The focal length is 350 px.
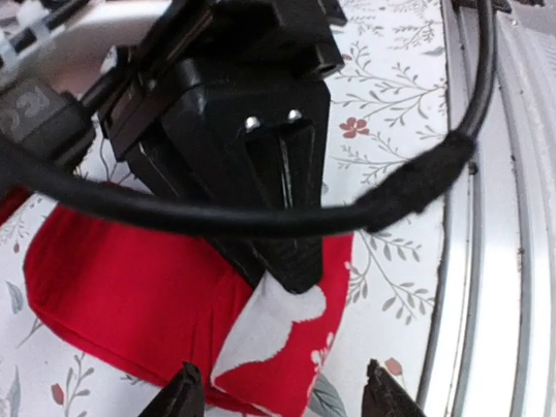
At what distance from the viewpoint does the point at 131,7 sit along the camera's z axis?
8.5cm

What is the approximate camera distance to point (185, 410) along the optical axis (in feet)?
0.25

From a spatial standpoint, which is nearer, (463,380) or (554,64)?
(463,380)

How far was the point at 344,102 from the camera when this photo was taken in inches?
8.56

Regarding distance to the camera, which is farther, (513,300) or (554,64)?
(554,64)

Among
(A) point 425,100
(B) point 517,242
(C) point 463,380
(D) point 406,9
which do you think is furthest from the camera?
(D) point 406,9

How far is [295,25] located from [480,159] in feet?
0.49

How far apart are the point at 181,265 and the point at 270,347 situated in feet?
0.22

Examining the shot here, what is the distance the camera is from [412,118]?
0.672 feet

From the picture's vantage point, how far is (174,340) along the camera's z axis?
0.466ft

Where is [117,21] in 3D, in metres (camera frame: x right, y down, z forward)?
(-0.046, -0.053, 0.083)

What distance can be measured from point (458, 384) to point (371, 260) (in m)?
0.07

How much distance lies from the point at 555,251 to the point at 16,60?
0.23 m

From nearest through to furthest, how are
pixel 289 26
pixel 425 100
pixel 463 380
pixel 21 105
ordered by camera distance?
1. pixel 21 105
2. pixel 289 26
3. pixel 463 380
4. pixel 425 100

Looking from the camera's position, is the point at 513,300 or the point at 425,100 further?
the point at 425,100

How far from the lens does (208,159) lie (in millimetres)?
101

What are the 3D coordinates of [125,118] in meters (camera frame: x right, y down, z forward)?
(-0.058, -0.034, 0.122)

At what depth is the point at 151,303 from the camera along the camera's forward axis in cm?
15.1

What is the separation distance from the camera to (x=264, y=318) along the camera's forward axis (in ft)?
0.39

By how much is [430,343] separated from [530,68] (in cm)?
24.8

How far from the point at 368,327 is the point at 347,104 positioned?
5.49 inches

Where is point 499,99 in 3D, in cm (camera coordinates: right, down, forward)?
(15.9, -7.8, 21.0)

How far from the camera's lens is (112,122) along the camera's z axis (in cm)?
13.2
